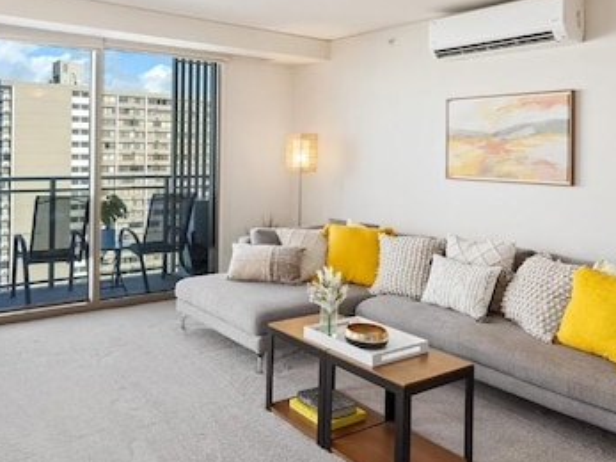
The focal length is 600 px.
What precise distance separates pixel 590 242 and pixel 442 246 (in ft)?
2.95

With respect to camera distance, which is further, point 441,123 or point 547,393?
point 441,123

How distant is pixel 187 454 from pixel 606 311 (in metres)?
2.13

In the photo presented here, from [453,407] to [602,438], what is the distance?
2.33ft

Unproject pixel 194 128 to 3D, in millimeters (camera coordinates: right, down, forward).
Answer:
(-1092, -968, 5697)

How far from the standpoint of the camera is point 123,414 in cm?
303

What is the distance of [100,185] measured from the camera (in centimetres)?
503

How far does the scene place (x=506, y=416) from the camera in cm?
335

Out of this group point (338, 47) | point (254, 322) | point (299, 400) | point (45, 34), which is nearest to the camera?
point (299, 400)

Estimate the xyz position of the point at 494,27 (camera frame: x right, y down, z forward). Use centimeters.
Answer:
(118, -131, 416)

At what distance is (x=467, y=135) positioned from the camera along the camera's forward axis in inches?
180

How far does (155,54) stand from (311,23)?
1.38 m

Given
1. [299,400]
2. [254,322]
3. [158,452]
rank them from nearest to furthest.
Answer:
1. [158,452]
2. [299,400]
3. [254,322]

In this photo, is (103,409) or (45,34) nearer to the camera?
(103,409)

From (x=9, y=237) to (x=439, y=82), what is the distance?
369cm

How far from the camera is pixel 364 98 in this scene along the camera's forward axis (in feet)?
17.6

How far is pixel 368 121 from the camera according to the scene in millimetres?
5351

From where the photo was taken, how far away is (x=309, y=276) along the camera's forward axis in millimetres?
4585

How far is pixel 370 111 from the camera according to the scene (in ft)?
17.5

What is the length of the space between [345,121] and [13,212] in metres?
3.00

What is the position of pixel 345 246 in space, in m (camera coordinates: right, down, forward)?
(0.27, 0.12, 4.69)

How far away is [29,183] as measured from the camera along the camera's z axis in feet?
15.9

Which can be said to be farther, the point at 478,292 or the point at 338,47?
the point at 338,47
